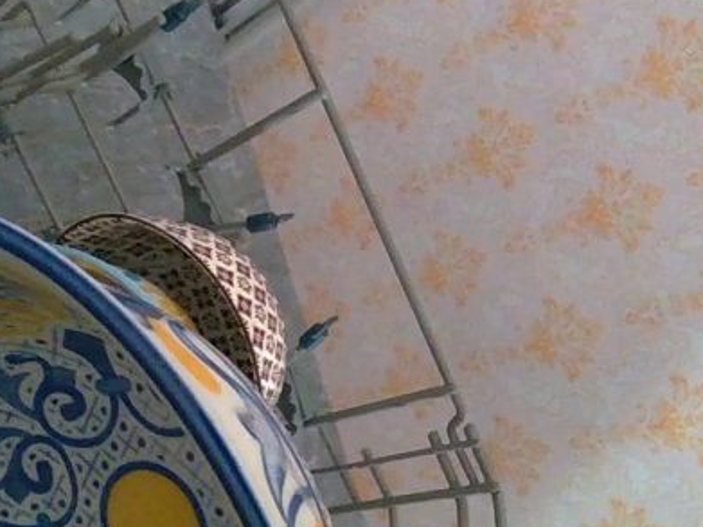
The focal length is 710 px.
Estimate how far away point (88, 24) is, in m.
0.434
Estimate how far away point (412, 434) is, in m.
0.554
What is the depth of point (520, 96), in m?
0.480
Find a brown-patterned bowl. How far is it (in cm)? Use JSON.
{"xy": [202, 276], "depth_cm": 25.4}
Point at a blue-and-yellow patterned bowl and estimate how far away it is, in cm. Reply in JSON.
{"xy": [18, 484], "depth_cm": 13.3}
